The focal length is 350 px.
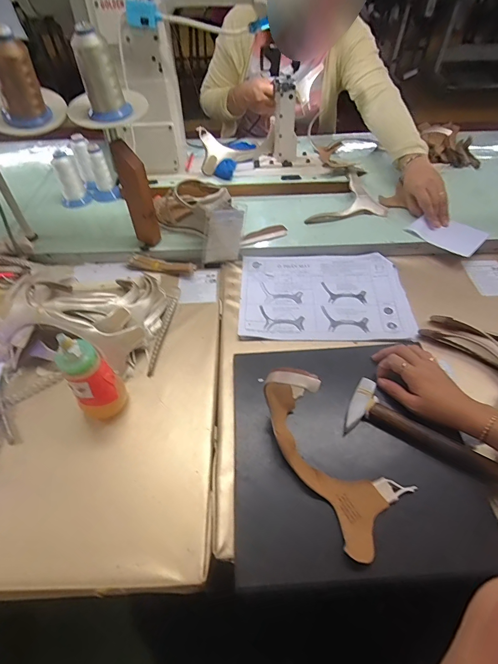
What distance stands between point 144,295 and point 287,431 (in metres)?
0.34

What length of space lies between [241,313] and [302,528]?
359mm

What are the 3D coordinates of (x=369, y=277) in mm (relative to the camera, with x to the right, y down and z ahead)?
(232, -106, 685)

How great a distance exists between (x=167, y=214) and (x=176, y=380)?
0.36 meters

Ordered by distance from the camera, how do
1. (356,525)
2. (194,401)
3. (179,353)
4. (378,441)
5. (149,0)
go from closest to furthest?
(356,525), (378,441), (194,401), (179,353), (149,0)

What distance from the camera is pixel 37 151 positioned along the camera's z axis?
1143 millimetres

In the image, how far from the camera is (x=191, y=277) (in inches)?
27.59

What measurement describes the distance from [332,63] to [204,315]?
786 mm

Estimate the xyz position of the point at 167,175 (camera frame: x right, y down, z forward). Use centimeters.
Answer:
(-19.5, -37.4, 84.7)

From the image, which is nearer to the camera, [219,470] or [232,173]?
[219,470]

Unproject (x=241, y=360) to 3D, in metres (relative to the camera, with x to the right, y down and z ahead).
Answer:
(-0.012, 0.045, 0.563)

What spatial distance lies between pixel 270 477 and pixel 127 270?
487 mm

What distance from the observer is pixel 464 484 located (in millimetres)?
440

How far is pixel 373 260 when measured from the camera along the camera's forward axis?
703 millimetres

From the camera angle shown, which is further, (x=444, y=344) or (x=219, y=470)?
(x=444, y=344)

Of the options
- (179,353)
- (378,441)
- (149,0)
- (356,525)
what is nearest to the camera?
(356,525)

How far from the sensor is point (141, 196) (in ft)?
2.10

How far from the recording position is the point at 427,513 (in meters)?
0.42

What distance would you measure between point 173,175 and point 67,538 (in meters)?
0.75

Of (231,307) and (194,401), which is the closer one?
(194,401)

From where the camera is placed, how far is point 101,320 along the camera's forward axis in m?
0.56

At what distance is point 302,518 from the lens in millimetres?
414

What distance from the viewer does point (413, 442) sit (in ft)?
1.53
